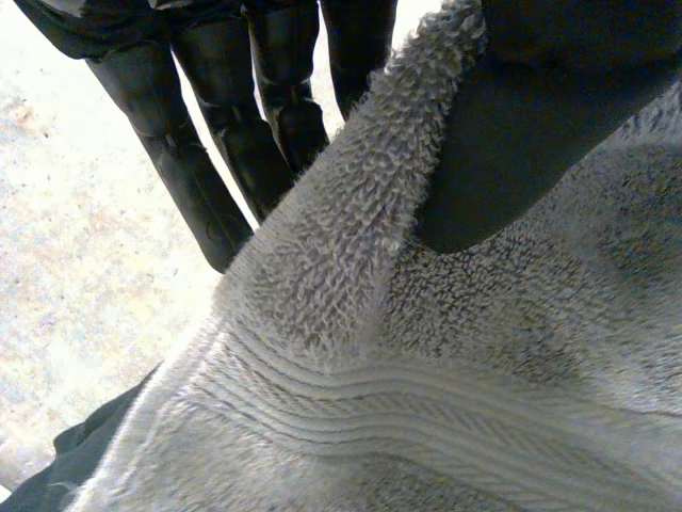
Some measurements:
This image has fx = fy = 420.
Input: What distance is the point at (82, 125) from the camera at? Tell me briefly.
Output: Depth: 0.514 m.
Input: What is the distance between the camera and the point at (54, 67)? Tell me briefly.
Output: The depth is 0.501 m.
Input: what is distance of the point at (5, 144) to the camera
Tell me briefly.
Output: The camera is 0.490 m from the point at (5, 144).
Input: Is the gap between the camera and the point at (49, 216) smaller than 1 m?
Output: yes
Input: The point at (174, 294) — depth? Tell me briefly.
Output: 0.562 m or so.
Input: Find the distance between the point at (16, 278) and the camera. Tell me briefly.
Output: The camera is 0.502 m from the point at (16, 278).
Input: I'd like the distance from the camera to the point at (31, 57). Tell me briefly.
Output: The point at (31, 57) sits about 0.493 m away.
